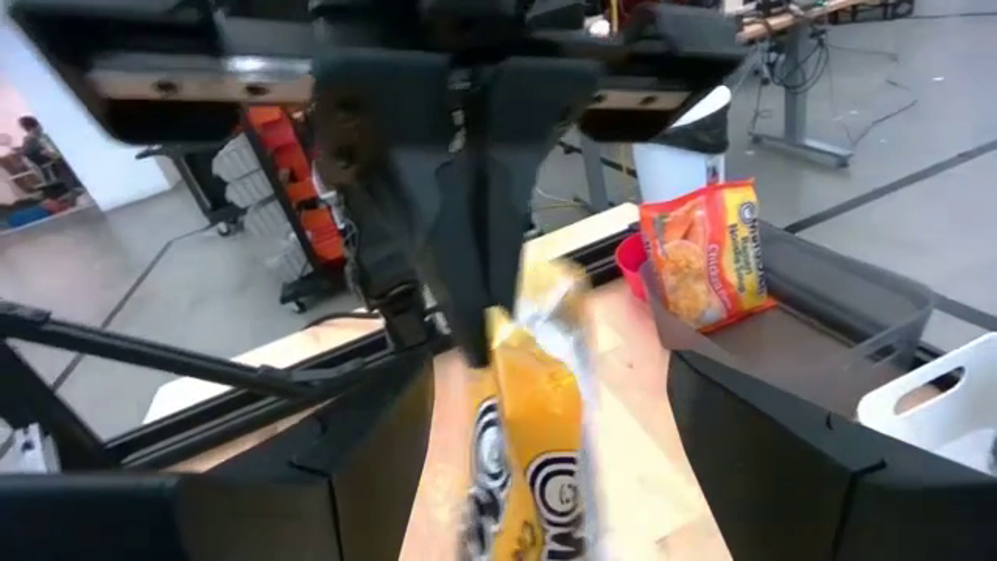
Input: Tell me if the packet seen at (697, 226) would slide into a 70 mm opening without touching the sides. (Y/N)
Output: N.
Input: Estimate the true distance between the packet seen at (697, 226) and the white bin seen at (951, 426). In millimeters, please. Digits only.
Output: 228
